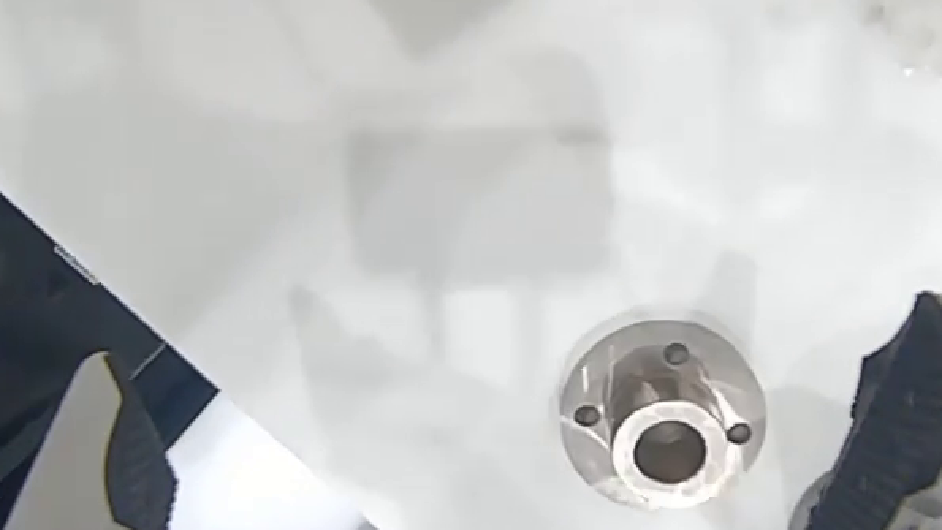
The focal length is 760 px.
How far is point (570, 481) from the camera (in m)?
0.226
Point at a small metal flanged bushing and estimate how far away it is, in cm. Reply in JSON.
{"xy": [659, 412], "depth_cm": 19.6}
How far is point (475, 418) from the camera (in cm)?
22.3
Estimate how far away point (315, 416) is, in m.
0.227
